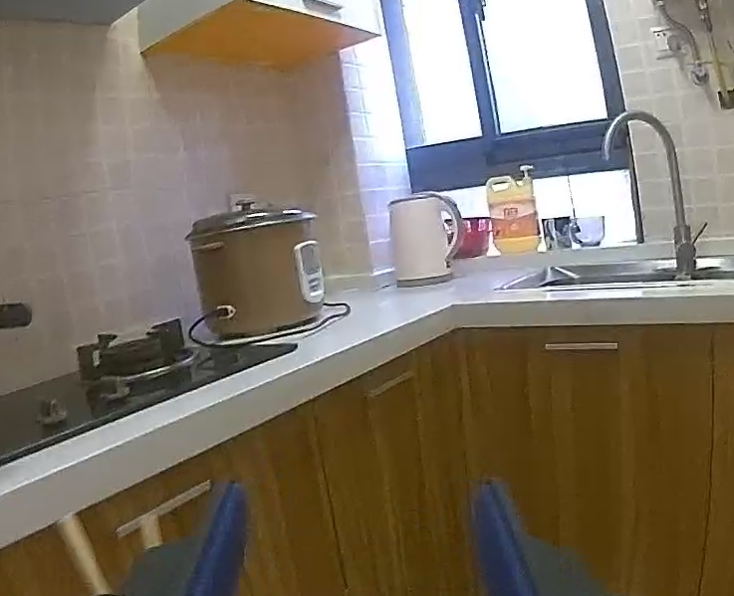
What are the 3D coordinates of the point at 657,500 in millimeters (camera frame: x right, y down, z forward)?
(579, 392, 1069)

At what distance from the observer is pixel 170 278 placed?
1.388 metres

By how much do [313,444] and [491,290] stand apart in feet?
2.020

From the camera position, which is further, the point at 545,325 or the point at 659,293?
the point at 545,325

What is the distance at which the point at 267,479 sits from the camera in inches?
31.58

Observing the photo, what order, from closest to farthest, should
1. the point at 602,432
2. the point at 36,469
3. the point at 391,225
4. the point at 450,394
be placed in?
1. the point at 36,469
2. the point at 602,432
3. the point at 450,394
4. the point at 391,225

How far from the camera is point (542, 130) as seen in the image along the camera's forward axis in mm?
1712

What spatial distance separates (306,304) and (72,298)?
0.492 metres

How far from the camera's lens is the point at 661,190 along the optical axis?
1.490 m

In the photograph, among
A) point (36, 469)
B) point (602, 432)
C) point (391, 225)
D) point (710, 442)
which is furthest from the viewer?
point (391, 225)

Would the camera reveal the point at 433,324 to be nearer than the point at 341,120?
Yes

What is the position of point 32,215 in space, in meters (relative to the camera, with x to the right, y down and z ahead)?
(-0.672, -0.179, 1.102)

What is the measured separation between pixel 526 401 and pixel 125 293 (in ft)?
2.903

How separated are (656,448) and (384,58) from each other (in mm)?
1416

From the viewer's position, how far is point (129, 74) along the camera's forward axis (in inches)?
51.68

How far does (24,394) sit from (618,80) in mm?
1595

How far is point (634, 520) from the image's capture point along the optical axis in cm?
110.1

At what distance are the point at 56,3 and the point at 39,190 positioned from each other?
407mm

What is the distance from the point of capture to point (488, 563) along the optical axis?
96mm

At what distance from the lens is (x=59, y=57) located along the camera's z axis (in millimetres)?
1153

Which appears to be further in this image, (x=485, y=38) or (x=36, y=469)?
(x=485, y=38)

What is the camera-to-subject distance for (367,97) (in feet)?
5.830

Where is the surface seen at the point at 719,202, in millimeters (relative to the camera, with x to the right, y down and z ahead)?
(915, -266, 1400)
